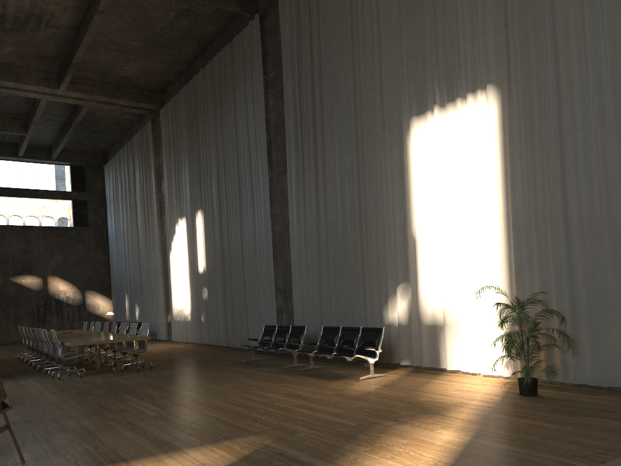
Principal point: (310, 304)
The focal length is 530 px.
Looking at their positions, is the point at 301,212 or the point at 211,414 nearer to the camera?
the point at 211,414

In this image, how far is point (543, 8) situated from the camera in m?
7.20

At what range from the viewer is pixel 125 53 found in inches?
658

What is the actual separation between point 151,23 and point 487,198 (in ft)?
38.6

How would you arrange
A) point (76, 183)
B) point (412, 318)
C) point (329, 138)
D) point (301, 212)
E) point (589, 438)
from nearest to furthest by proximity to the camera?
point (589, 438) → point (412, 318) → point (329, 138) → point (301, 212) → point (76, 183)

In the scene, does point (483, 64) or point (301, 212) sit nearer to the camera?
point (483, 64)

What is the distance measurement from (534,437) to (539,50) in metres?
5.37

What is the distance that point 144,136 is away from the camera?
21385mm

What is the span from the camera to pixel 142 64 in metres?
17.5

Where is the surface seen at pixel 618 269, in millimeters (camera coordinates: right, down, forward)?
(3803, -436, 6572)

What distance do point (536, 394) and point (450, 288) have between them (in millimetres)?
2507

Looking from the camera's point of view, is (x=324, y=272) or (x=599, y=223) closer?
(x=599, y=223)

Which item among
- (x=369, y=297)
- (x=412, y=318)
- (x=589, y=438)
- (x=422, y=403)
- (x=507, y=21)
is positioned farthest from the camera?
(x=369, y=297)

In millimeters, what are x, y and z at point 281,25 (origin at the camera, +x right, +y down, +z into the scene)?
(-698, -6626, 12650)

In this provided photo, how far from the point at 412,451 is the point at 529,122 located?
5219mm

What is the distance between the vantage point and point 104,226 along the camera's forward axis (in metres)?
27.7

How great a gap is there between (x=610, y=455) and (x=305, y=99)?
393 inches

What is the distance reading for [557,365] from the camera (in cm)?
731

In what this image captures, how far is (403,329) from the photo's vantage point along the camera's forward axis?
9726 millimetres

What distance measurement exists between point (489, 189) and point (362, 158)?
309 centimetres

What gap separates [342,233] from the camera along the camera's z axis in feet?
36.3

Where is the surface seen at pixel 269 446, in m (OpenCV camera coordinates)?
(-0.39, 1.35, 5.07)

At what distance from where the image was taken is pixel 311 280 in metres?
12.1
